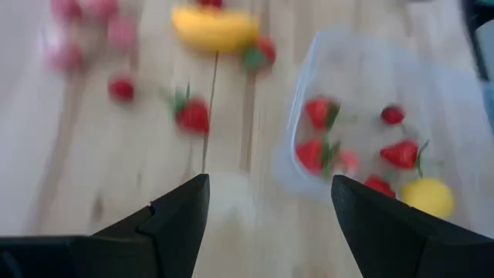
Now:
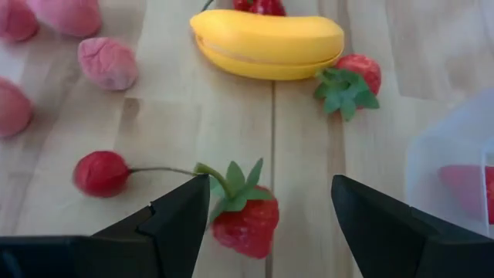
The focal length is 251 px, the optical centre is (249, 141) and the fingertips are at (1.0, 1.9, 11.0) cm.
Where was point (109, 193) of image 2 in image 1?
[126, 98]
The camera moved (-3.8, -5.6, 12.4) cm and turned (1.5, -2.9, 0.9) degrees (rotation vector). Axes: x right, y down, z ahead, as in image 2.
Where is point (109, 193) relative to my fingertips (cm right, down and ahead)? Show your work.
In image 1: (126, 98)
Lens distortion: small
Corrected for the turn = (126, 98) rotated by (-1.5, 2.9, -0.9) degrees = (141, 107)
Shift in y = 107 - 193 = -86 px
Pixels from centre = 107 - 141 = -34 px
Depth = (focal length * move down - pixels from centre * move ahead) / shift = (251 * (-5.6) - (-34) * 12.4) / (-86) = (-1405.6 - (-421.6)) / (-86) = -984 / (-86) = 11.4 cm
Right of the camera = (x - centre x) * depth / focal length = (109 - 249) * 11.4 / 251 = -6.4 cm
Down from the camera = (y - centre y) * depth / focal length = (193 - 141) * 11.4 / 251 = 2.4 cm
Offset = (right, down, depth) - fingertips = (-6.4, 2.4, 11.4) - (1.0, 1.9, 11.0) = (-7.4, 0.5, 0.4) cm
Between the fingers? no
